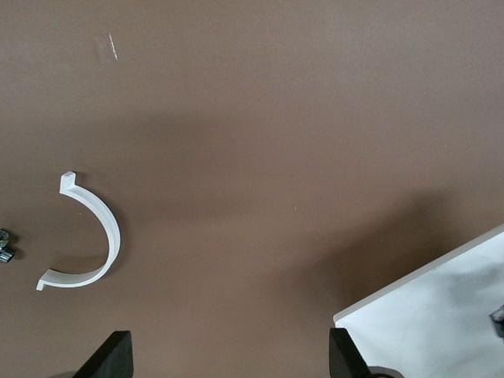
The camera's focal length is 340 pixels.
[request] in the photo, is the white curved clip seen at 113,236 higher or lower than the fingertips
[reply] In the photo, the white curved clip seen at 113,236 appears higher than the fingertips.
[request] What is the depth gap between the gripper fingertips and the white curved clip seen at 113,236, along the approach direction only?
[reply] 306 mm forward.
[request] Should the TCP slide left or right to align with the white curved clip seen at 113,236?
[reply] Left, no doubt.
